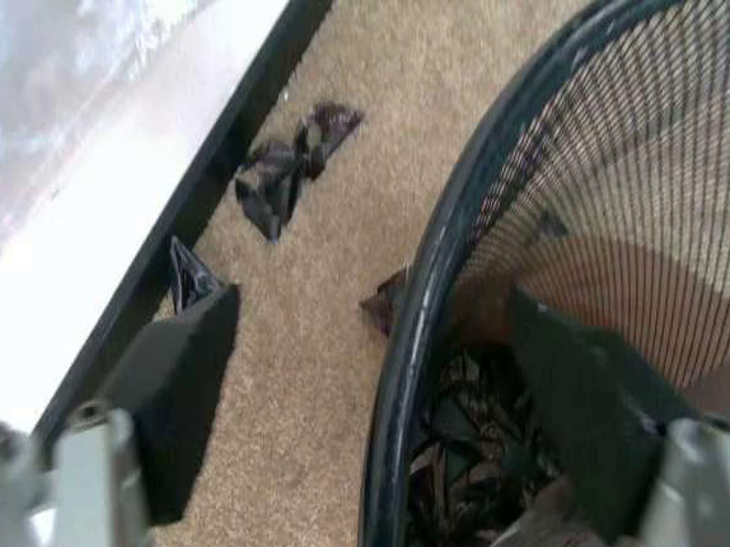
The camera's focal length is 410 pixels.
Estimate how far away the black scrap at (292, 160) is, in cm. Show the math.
Actual size ~ 5.5 cm
Edges: (265, 142), (316, 177)
Size in pixels = sqrt((316 - 265)**2 + (177 - 142)**2) = 62 px
Distance = focal length * actual size / size in pixels = 410 * 5.5 / 62 = 36.4 cm
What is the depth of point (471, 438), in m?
0.340
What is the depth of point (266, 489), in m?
0.336
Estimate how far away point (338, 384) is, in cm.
35.9
